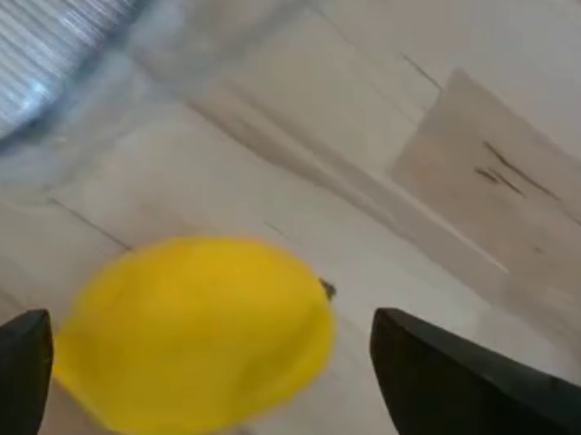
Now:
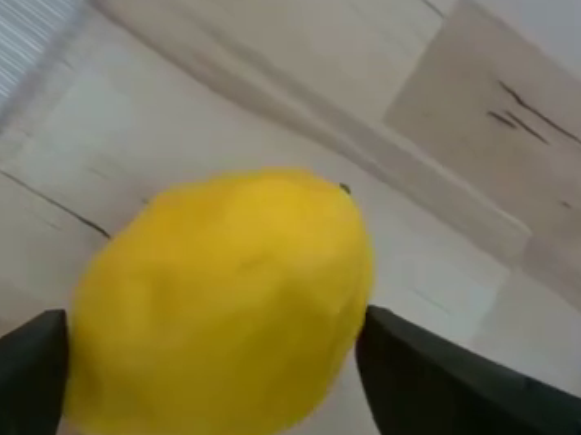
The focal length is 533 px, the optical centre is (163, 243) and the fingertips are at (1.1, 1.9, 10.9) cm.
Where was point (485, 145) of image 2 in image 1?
[471, 196]
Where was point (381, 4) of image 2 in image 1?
[388, 76]
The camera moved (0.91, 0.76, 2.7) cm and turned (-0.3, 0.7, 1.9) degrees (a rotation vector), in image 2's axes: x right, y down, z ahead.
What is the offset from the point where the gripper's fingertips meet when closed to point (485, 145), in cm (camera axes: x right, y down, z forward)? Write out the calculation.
Same point in image 1: (471, 196)
Lens distortion: small
With the camera's turn undone = (471, 196) rotated by (0.3, -0.7, -1.9) degrees = (461, 184)
Shift in y = 184 - 145 = 39 px
Pixels from centre = 184 - 243 = -59 px
Depth = (focal length * move down - pixels from centre * move ahead) / shift = (533 * 0.76 - (-59) * 2.7) / 39 = (405.08 - (-159.3)) / 39 = 564.38 / 39 = 14.5 cm
Right of the camera = (x - centre x) * depth / focal length = (485 - 163) * 14.5 / 533 = 8.8 cm
Down from the camera = (y - centre y) * depth / focal length = (145 - 243) * 14.5 / 533 = -2.7 cm
From the fingertips = (right, down, depth) - fingertips = (8.8, -2.7, 14.5) - (1.1, 1.9, 10.9) = (7.7, -4.6, 3.6) cm
If I closed now, would that point be between the fingertips? no
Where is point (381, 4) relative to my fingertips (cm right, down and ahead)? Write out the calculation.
Same point in image 1: (388, 76)
Lens distortion: small
With the camera's turn undone = (388, 76) rotated by (0.3, -0.7, -1.9) degrees = (375, 67)
Shift in y = 67 - 4 = 63 px
Pixels from centre = 67 - 243 = -176 px
Depth = (focal length * move down - pixels from centre * move ahead) / shift = (533 * 0.76 - (-176) * 2.7) / 63 = (405.08 - (-475.2)) / 63 = 880.28 / 63 = 14.0 cm
Right of the camera = (x - centre x) * depth / focal length = (381 - 163) * 14.0 / 533 = 5.7 cm
Down from the camera = (y - centre y) * depth / focal length = (4 - 243) * 14.0 / 533 = -6.3 cm
From the fingertips = (right, down, depth) - fingertips = (5.7, -6.3, 14.0) - (1.1, 1.9, 10.9) = (4.6, -8.2, 3.1) cm
If I closed now, would that point be between the fingertips? no
